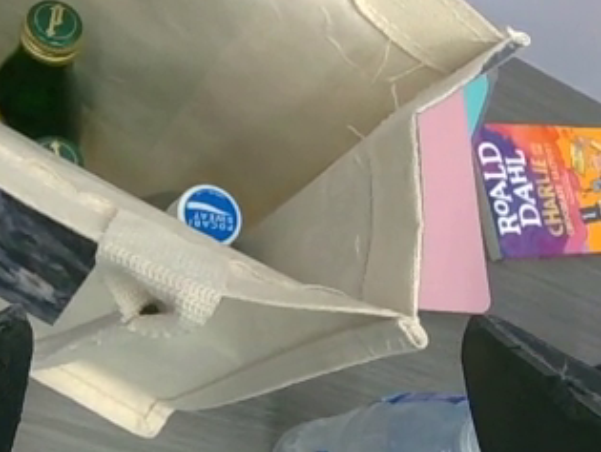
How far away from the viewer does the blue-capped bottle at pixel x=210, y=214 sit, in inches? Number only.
12.6
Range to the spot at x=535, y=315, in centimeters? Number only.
66.4
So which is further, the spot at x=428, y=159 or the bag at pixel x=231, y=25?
spot at x=428, y=159
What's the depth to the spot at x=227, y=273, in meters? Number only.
0.226
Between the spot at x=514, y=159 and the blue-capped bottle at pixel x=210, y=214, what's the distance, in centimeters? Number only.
44.8
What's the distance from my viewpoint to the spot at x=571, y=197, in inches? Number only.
28.2
